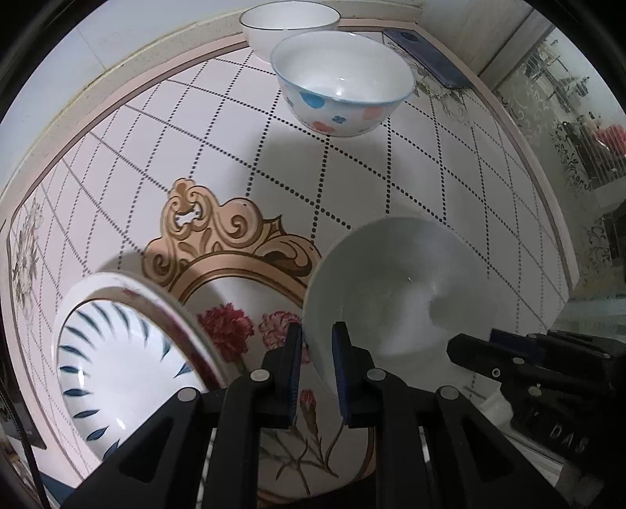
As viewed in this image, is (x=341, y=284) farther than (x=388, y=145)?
No

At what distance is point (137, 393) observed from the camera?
139 millimetres

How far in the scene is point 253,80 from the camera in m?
0.196

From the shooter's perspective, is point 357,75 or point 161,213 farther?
point 357,75

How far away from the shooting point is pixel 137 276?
5.27 inches

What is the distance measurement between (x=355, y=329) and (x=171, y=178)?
0.198 meters

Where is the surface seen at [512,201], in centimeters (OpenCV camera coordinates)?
(23.3, -7.5, 19.9)

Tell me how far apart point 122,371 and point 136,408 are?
0.124ft

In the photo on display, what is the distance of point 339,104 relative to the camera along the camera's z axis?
0.433ft

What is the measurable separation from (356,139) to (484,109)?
0.233 meters

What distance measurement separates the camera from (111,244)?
166 mm

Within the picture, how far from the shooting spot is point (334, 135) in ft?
0.614

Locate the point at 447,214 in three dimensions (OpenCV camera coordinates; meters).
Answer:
(0.122, -0.047, 0.189)

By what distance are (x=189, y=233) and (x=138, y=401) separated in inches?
6.06

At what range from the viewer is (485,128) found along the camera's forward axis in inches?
8.30

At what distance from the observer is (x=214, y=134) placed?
185mm

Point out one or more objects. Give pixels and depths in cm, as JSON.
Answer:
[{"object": "flower-dotted bowl", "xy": [344, 86], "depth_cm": 20.1}]

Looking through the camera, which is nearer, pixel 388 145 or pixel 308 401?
pixel 308 401
